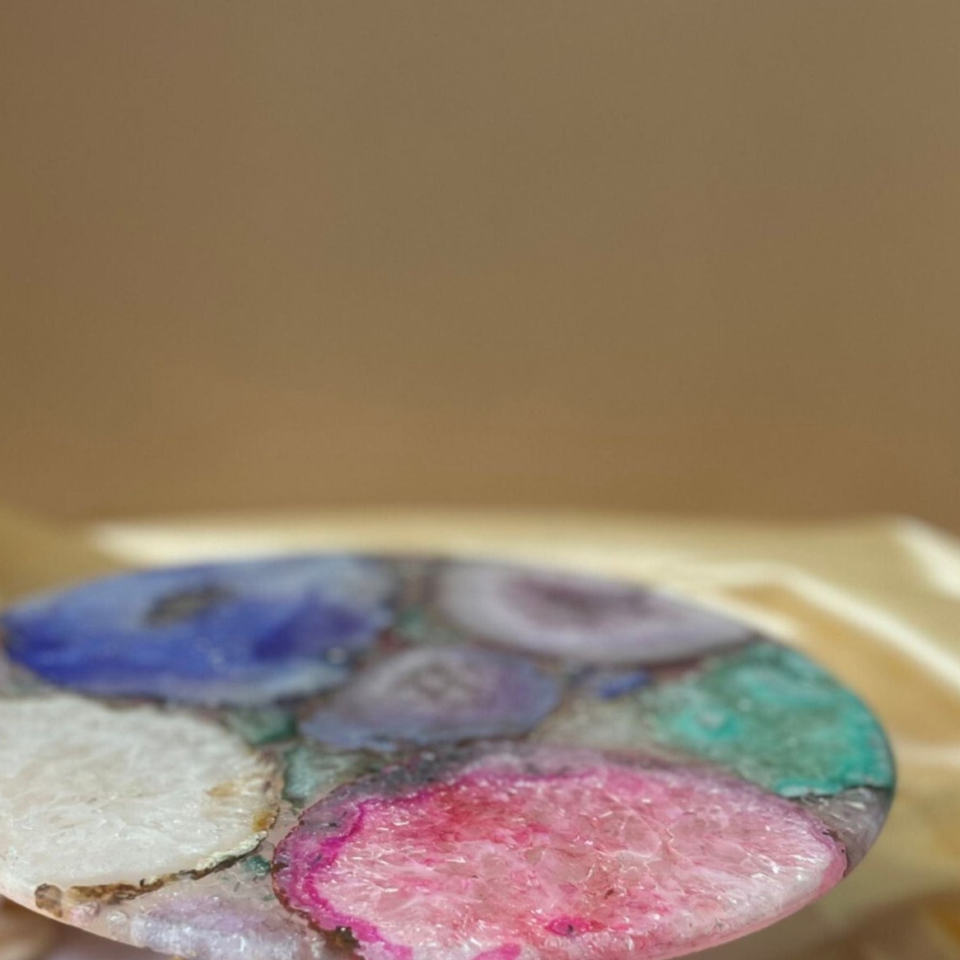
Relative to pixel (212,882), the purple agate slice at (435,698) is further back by 10.4 cm.
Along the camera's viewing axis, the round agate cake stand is 60.5 cm out.
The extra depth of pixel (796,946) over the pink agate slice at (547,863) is 16.1 cm.
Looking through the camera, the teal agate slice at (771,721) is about 64.3 cm away.
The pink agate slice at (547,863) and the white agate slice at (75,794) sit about 11.8 cm from each other.
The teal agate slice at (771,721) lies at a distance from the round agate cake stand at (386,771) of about 11.1 cm.
